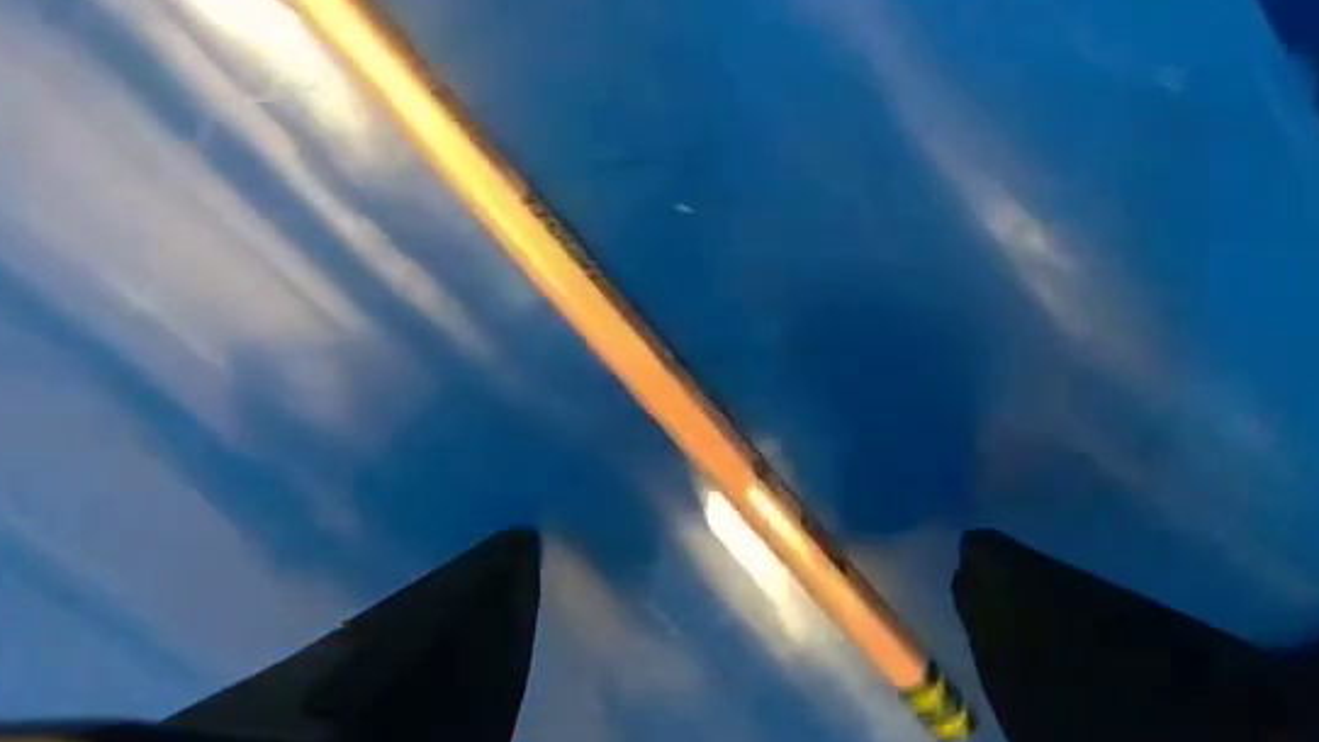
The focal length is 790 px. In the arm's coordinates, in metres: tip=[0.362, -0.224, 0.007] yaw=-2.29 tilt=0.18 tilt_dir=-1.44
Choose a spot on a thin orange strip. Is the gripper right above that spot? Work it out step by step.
Thin orange strip: at (341, 20)
Where the gripper would land: (741, 533)
Gap right in the picture ~ -0.051 m
Gap up in the picture ~ 0.069 m
Picture right, in the arm's axes = (cos(yaw), sin(yaw)) = (cos(-2.29), sin(-2.29)) = (-0.659, -0.752)
Picture up, in the arm's axes = (-sin(yaw), cos(yaw)) = (0.752, -0.659)
Move = gap right * picture right + gap up * picture up = -0.051 * (-0.659, -0.752) + 0.069 * (0.752, -0.659) = (0.085, -0.007) m
Target = tip + move = (0.362, -0.224) + (0.085, -0.007) = (0.447, -0.231) m
Length of the move = sqrt(0.085**2 + (-0.007)**2) = 0.085 m
Lined up (within 0.02 m)? 0.085 >= 0.02, so no
